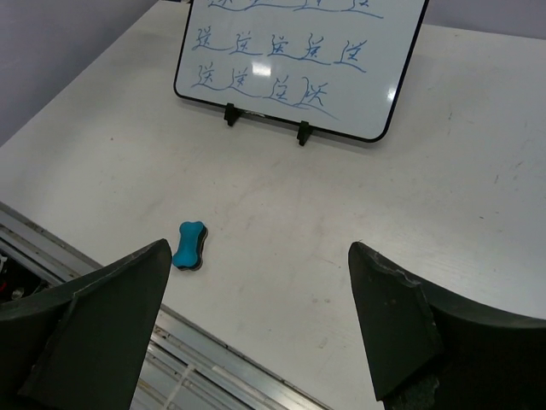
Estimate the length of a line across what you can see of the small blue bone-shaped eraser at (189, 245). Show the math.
Physical size ~ 7.2 cm
Edges: (186, 269), (194, 222)
Size in the image = sqrt((194 - 186)**2 + (269 - 222)**2) = 48 px
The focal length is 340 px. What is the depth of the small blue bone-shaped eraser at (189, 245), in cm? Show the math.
Depth = focal length * physical size / size in the image = 340 * 7.2 / 48 = 51.0 cm
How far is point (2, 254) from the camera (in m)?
0.557
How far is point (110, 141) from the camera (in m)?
0.665
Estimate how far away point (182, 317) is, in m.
0.455
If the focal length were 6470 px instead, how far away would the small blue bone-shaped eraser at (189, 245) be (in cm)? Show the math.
Depth = focal length * physical size / size in the image = 6470 * 7.2 / 48 = 970.5 cm
